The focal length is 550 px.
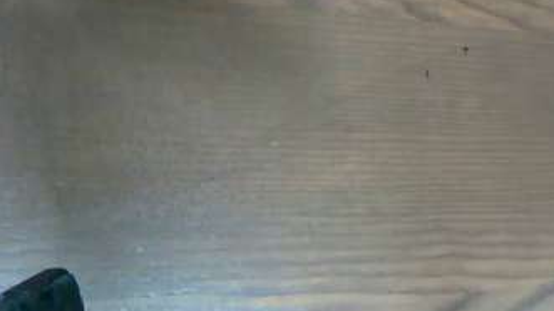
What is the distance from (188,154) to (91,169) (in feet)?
0.157

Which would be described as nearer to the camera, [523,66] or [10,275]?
[10,275]

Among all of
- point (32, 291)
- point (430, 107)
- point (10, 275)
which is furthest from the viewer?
point (430, 107)

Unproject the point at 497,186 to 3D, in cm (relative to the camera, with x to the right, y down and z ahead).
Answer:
(15.1, 2.1, 35.9)

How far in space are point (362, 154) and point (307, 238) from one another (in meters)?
0.060

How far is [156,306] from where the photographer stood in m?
0.289

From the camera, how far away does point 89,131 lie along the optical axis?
28.5cm

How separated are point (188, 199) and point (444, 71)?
0.186m

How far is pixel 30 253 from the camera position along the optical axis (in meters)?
0.274

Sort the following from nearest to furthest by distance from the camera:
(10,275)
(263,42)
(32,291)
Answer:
(32,291), (10,275), (263,42)

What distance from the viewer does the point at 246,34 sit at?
0.313 m

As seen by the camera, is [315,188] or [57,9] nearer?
[57,9]

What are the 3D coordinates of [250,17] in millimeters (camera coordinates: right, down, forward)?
(-15, -81, 315)

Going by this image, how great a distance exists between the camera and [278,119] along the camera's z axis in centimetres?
31.5

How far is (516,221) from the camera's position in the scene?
36.1 cm

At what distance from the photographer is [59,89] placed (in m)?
0.282

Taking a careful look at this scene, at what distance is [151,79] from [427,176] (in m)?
0.178

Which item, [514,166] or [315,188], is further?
[514,166]

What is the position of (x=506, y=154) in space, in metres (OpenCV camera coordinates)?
(0.159, 0.000, 0.363)

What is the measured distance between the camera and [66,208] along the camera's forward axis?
0.916ft

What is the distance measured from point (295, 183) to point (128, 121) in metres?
0.097

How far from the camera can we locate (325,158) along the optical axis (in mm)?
322

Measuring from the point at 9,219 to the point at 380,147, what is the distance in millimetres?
201
